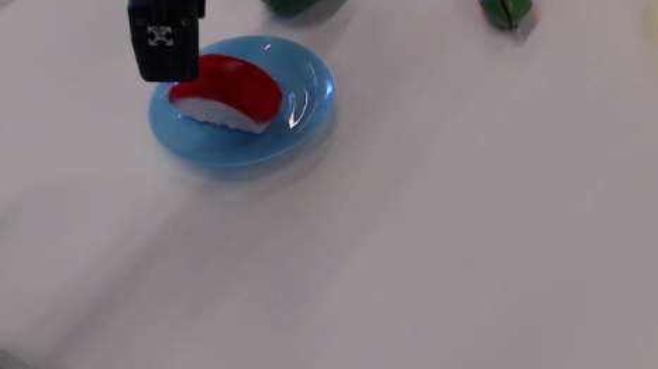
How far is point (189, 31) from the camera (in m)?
0.39
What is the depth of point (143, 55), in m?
0.40
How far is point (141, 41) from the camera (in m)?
0.39
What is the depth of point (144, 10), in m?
0.38
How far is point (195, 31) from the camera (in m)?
0.39
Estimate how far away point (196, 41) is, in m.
0.40
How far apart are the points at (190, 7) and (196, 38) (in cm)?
1.8
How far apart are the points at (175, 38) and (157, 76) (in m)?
0.04
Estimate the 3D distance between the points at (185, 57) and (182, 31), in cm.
2.4
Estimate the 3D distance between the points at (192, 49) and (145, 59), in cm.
2.3
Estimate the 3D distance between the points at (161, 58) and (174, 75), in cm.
1.2
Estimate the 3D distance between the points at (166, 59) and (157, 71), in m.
0.009
